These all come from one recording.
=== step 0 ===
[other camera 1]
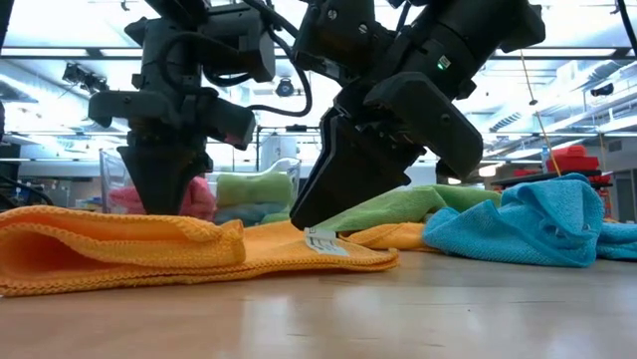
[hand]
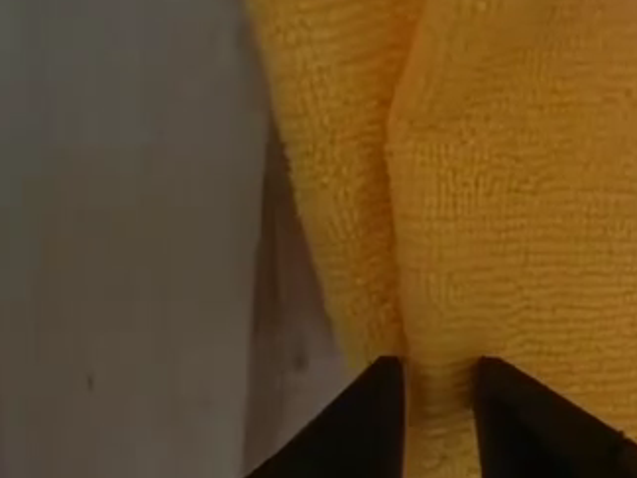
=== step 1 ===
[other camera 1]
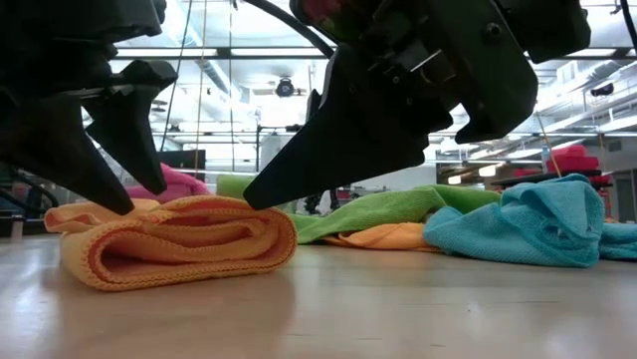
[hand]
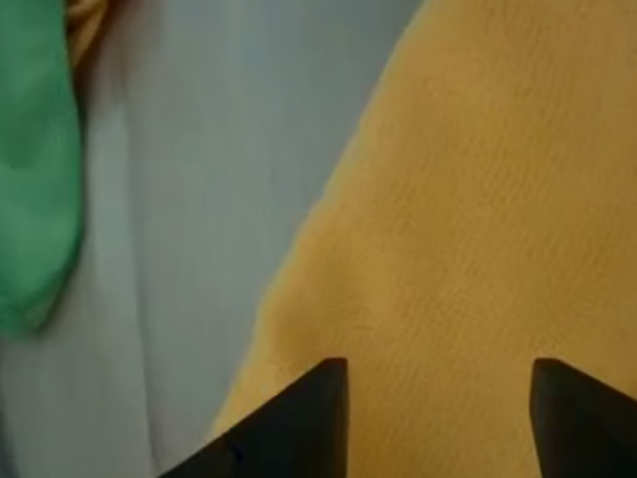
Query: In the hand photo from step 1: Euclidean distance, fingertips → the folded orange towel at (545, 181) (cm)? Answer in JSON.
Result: {"value_cm": 4.5}
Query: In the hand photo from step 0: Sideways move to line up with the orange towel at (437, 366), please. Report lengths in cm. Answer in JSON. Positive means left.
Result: {"left_cm": 0.3}
